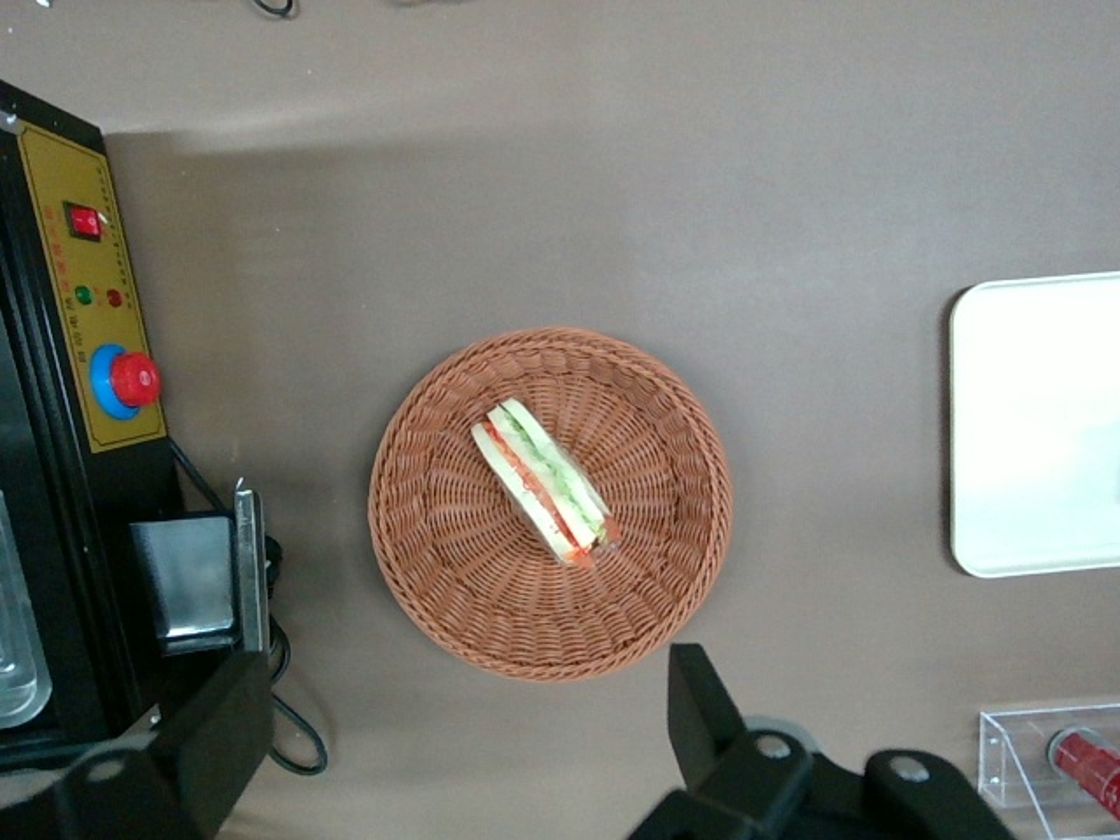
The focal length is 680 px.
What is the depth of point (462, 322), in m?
0.581
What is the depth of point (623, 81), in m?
0.560
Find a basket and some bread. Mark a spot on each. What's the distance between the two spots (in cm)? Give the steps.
Basket: pixel (438, 578), depth ≈ 58.6 cm
Bread: pixel (545, 482), depth ≈ 50.6 cm
Offset in the image plane ≈ 13.0 cm
Depth offset = 58.6 - 50.6 = 8.0 cm
Total distance = √(offset in the image plane² + depth offset²) = √(13.0² + 8.0²) = 15.3 cm
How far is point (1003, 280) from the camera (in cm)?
58.6
